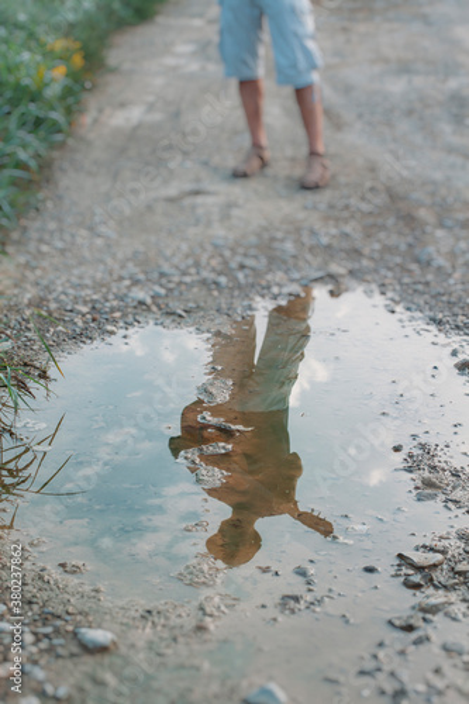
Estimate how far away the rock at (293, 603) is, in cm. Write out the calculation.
Endpoints: (278, 603), (308, 603)
Actual size: about 7.6 cm
Size in pixels = 308 - 278 = 30 px
Focal length: about 740 px
Depth = focal length * actual size / size in pixels = 740 * 7.6 / 30 = 187.5 cm
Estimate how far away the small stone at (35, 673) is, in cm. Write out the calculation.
Endpoints: (24, 664), (44, 680)
Actual size: about 5.7 cm
Size in pixels = sqrt((44 - 24)^2 + (680 - 664)^2) = 26 px
Depth = focal length * actual size / size in pixels = 740 * 5.7 / 26 = 162.2 cm
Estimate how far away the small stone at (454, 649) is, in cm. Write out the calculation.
Endpoints: (441, 645), (467, 650)
Actual size: about 5.9 cm
Size in pixels = sqrt((467 - 441)^2 + (650 - 645)^2) = 26 px
Depth = focal length * actual size / size in pixels = 740 * 5.9 / 26 = 167.9 cm
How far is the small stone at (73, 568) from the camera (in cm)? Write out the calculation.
Endpoints: (58, 566), (86, 569)
Actual size: about 7.4 cm
Size in pixels = sqrt((86 - 58)^2 + (569 - 566)^2) = 28 px
Depth = focal length * actual size / size in pixels = 740 * 7.4 / 28 = 195.6 cm
